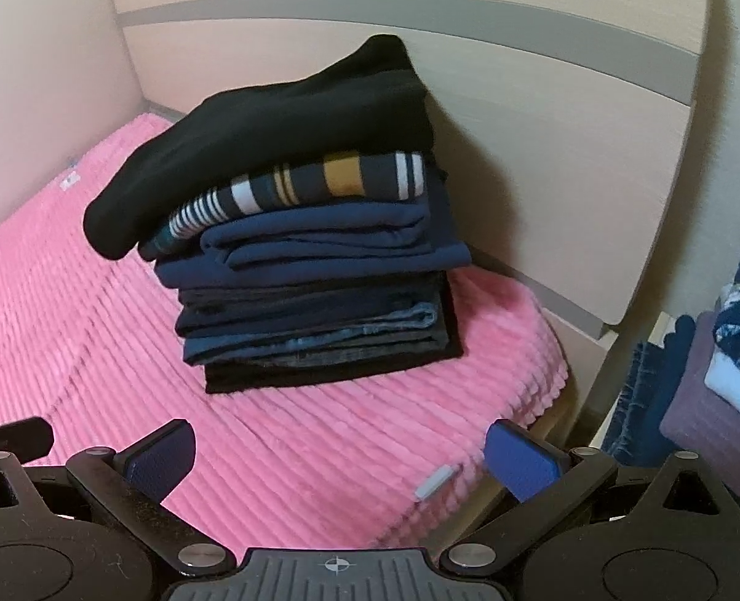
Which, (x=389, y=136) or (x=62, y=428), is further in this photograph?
(x=62, y=428)

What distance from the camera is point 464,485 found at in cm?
48.4

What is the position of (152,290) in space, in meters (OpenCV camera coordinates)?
(-0.381, -0.019, 0.741)

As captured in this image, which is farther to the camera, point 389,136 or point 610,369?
point 610,369

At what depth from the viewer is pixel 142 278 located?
0.770 m

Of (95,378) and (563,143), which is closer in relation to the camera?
(563,143)

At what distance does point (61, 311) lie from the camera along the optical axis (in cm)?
77.1

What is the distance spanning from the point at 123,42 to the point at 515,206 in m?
1.284

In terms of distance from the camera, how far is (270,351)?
52.3cm

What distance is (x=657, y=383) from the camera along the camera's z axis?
405 millimetres

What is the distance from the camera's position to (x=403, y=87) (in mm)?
350

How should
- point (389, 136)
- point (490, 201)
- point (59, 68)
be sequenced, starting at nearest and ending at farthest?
point (389, 136), point (490, 201), point (59, 68)

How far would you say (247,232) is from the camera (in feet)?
1.366

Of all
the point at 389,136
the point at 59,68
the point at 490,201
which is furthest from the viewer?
the point at 59,68

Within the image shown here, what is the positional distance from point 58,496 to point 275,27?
70.3 cm

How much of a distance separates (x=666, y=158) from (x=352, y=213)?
0.285 metres

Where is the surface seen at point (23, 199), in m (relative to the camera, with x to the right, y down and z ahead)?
(-1.110, -0.340, 1.139)

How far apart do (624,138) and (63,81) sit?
143.5 cm

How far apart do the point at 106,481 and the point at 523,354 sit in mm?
510

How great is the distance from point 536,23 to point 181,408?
620 mm

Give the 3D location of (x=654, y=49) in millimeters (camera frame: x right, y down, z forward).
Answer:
(225, -198, 267)

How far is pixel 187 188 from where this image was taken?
0.397 meters

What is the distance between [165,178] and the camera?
39.5 centimetres
